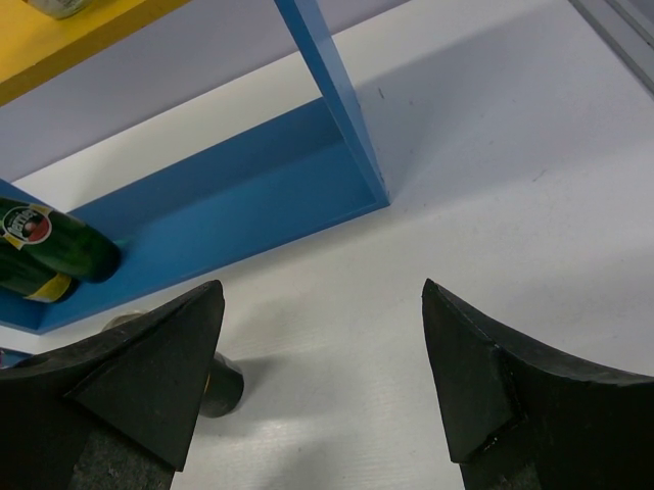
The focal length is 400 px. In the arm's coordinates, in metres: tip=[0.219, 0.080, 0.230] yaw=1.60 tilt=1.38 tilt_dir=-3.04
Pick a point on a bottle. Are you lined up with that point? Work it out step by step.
Bottle: at (59, 240)
Spot straight below the gripper: (431, 385)
Offset right in the image ≈ -0.391 m
Offset up in the image ≈ 0.165 m
Image right, in the arm's axes = (cos(yaw), sin(yaw)) = (cos(1.60), sin(1.60)) = (-0.029, 1.000)
Image up, in the arm's axes = (-sin(yaw), cos(yaw)) = (-1.000, -0.029)
Move = offset right × image right + offset up × image up = -0.391 × (-0.029, 1.000) + 0.165 × (-1.000, -0.029) = (-0.154, -0.396) m
Goal = tip + move = (0.219, 0.080) + (-0.154, -0.396) = (0.065, -0.316) m
Length of the move = √((-0.154)² + (-0.396)²) = 0.425 m
Lined up (within 0.02 m)? 0.425 ≥ 0.02, so no
